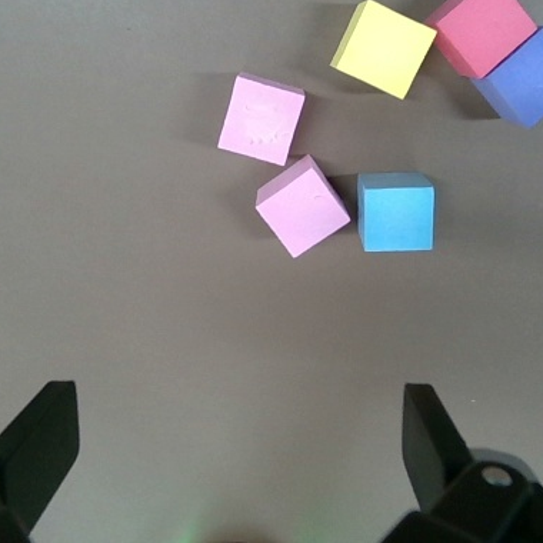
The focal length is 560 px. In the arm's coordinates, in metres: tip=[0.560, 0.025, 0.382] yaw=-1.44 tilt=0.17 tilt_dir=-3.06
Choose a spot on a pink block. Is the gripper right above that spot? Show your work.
Pink block: at (300, 206)
Where the gripper would land: (266, 169)
Error right in the image ≈ 0.030 m
Error up in the image ≈ -0.022 m
Image right, in the arm's axes = (cos(yaw), sin(yaw)) = (cos(-1.44), sin(-1.44)) = (0.130, -0.991)
Image up, in the arm's axes = (-sin(yaw), cos(yaw)) = (0.991, 0.130)
Move = error right × image right + error up × image up = 0.030 × (0.130, -0.991) + (-0.022) × (0.991, 0.130) = (-0.018, -0.033) m
Target = tip + move = (0.560, 0.025) + (-0.018, -0.033) = (0.542, -0.008) m
Distance to move = √((-0.018)² + (-0.033)²) = 0.038 m
Lined up (within 0.02 m)? 0.038 ≥ 0.02, so no
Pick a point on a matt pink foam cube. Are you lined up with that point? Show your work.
Matt pink foam cube: at (265, 107)
Where the gripper would land: (266, 169)
Error right in the image ≈ 0.001 m
Error up in the image ≈ 0.064 m
Image right, in the arm's axes = (cos(yaw), sin(yaw)) = (cos(-1.44), sin(-1.44)) = (0.130, -0.991)
Image up, in the arm's axes = (-sin(yaw), cos(yaw)) = (0.991, 0.130)
Move = error right × image right + error up × image up = 0.001 × (0.130, -0.991) + 0.064 × (0.991, 0.130) = (0.064, 0.007) m
Target = tip + move = (0.560, 0.025) + (0.064, 0.007) = (0.624, 0.032) m
Distance to move = √(0.064² + 0.007²) = 0.064 m
Lined up (within 0.02 m)? 0.064 ≥ 0.02, so no
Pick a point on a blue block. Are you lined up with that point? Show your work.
Blue block: at (537, 75)
Where the gripper would land: (266, 169)
Error right in the image ≈ 0.228 m
Error up in the image ≈ 0.087 m
Image right, in the arm's axes = (cos(yaw), sin(yaw)) = (cos(-1.44), sin(-1.44)) = (0.130, -0.991)
Image up, in the arm's axes = (-sin(yaw), cos(yaw)) = (0.991, 0.130)
Move = error right × image right + error up × image up = 0.228 × (0.130, -0.991) + 0.087 × (0.991, 0.130) = (0.116, -0.215) m
Target = tip + move = (0.560, 0.025) + (0.116, -0.215) = (0.676, -0.190) m
Distance to move = √(0.116² + (-0.215)²) = 0.244 m
Lined up (within 0.02 m)? 0.244 ≥ 0.02, so no
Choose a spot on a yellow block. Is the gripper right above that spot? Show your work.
Yellow block: at (382, 49)
Where the gripper would land: (266, 169)
Error right in the image ≈ 0.098 m
Error up in the image ≈ 0.110 m
Image right, in the arm's axes = (cos(yaw), sin(yaw)) = (cos(-1.44), sin(-1.44)) = (0.130, -0.991)
Image up, in the arm's axes = (-sin(yaw), cos(yaw)) = (0.991, 0.130)
Move = error right × image right + error up × image up = 0.098 × (0.130, -0.991) + 0.110 × (0.991, 0.130) = (0.122, -0.083) m
Target = tip + move = (0.560, 0.025) + (0.122, -0.083) = (0.682, -0.058) m
Distance to move = √(0.122² + (-0.083)²) = 0.148 m
Lined up (within 0.02 m)? 0.148 ≥ 0.02, so no
